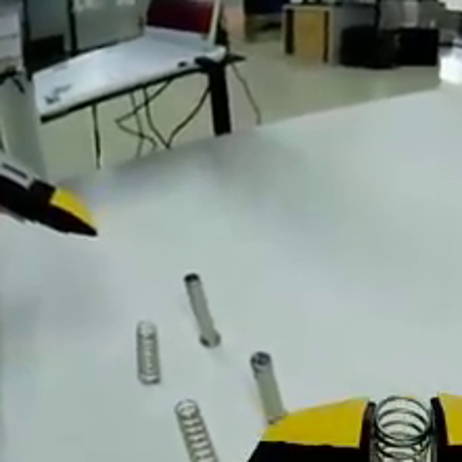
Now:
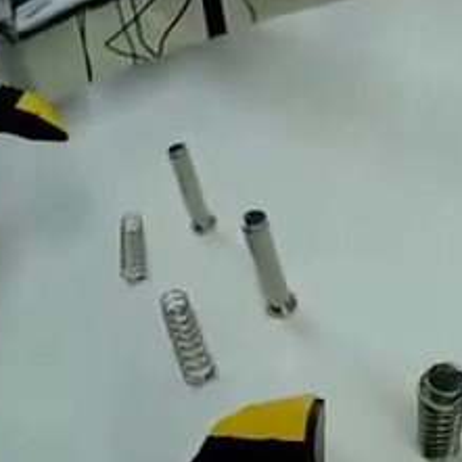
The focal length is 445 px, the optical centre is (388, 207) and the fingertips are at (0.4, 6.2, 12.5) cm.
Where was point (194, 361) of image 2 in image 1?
[203, 460]
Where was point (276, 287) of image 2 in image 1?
[275, 409]
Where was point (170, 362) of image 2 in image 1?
[182, 459]
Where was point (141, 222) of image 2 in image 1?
[154, 330]
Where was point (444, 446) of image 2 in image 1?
out of view
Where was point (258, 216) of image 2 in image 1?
[264, 358]
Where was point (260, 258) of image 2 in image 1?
[264, 390]
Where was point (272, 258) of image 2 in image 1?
[274, 390]
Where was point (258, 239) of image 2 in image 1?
[263, 377]
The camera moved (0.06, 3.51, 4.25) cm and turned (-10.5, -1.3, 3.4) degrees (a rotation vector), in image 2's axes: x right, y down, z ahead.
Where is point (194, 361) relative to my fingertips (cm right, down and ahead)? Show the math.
In image 1: (203, 460)
Lens distortion: too large to triangulate
Depth ~ 18.4 cm
Right of the camera ~ -9.0 cm
Down from the camera ~ 7.2 cm
From the fingertips = (right, down, depth) - fingertips = (-9.0, 7.2, 18.4) - (0.4, 6.2, 12.5) = (-9.4, 1.0, 5.9) cm
Would the fingertips close on that exact spot? no
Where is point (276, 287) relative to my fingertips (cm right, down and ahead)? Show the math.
In image 1: (275, 409)
Lens distortion: too large to triangulate
Depth ~ 20.1 cm
Right of the camera ~ -5.2 cm
Down from the camera ~ 3.7 cm
From the fingertips = (right, down, depth) - fingertips = (-5.2, 3.7, 20.1) - (0.4, 6.2, 12.5) = (-5.6, -2.5, 7.6) cm
Would the fingertips close on that exact spot? no
